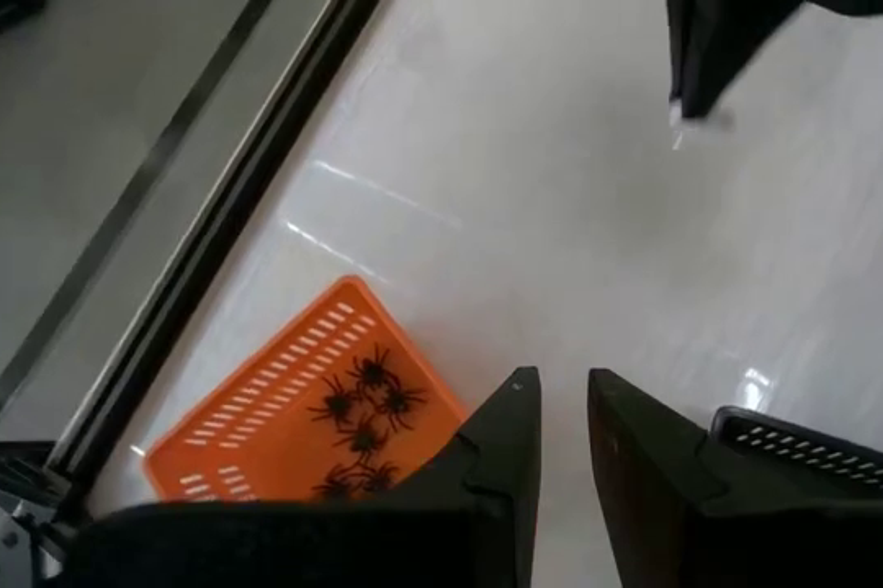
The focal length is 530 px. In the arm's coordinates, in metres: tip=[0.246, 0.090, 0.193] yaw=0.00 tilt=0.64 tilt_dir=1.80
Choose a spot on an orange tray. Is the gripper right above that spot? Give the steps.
Orange tray: pixel (259, 448)
Going straight down, the gripper lands at: (595, 428)
Error right in the picture: about -0.205 m
Error up in the picture: about -0.011 m
Picture right, in the arm's axes = (cos(yaw), sin(yaw)) = (cos(0.00), sin(0.00)) = (1.000, 0.000)
Picture up, in the arm's axes = (-sin(yaw), cos(yaw)) = (0.000, 1.000)
Move = error right * picture right + error up * picture up = -0.205 * (1.000, 0.000) + (-0.011) * (0.000, 1.000) = (-0.205, -0.011) m
New position = tip + move = (0.246, 0.090) + (-0.205, -0.011) = (0.041, 0.079) m
Length of the move = sqrt((-0.205)^2 + (-0.011)^2) = 0.205 m
Lined up (within 0.02 m)? 0.205 >= 0.02, so no
